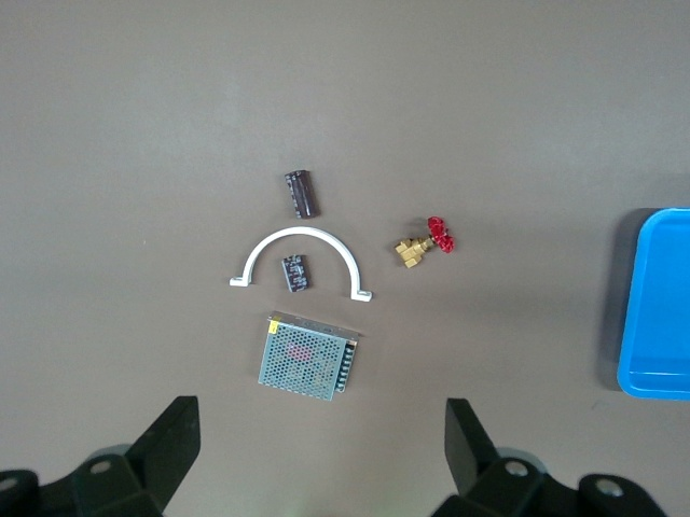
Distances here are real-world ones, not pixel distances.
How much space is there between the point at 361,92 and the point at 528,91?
216 millimetres

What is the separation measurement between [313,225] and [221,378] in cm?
28.0

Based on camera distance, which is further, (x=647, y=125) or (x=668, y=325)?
(x=668, y=325)

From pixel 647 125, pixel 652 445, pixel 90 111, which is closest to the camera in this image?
pixel 647 125

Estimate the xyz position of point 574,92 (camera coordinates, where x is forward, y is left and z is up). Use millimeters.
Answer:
(533, -290, 220)

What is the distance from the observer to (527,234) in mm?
572

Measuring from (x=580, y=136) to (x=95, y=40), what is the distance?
65.8cm

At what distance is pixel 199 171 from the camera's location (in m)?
0.583

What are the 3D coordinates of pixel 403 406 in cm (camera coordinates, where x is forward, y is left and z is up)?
(63.4, -8.4, -21.8)

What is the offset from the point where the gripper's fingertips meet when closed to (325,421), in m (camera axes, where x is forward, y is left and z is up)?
(0.483, 0.026, -0.184)

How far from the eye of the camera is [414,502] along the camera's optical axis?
66.5 centimetres

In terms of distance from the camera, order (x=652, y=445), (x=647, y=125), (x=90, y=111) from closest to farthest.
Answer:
(x=647, y=125) → (x=90, y=111) → (x=652, y=445)

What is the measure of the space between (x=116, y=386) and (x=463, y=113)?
65.9 cm

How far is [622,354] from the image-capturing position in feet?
1.852

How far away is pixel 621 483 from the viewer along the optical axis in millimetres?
95

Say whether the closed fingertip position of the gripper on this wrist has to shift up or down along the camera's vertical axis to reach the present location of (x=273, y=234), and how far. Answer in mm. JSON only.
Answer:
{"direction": "up", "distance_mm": 102}

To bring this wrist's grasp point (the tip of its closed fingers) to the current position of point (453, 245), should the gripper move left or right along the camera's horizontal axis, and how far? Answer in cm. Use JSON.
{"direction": "right", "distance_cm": 14.9}

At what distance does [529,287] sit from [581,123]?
22.6 centimetres

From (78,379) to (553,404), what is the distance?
0.738 m

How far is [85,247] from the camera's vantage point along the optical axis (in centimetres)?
61.6

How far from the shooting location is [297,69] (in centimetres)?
54.9

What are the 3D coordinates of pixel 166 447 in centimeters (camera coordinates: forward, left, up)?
(12.4, 5.4, -5.5)

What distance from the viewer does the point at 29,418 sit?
678 mm

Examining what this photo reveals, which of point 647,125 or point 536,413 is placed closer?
point 647,125

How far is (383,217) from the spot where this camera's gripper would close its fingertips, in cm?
43.8

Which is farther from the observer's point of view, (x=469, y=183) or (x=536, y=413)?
(x=536, y=413)

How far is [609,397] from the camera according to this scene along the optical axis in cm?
61.1
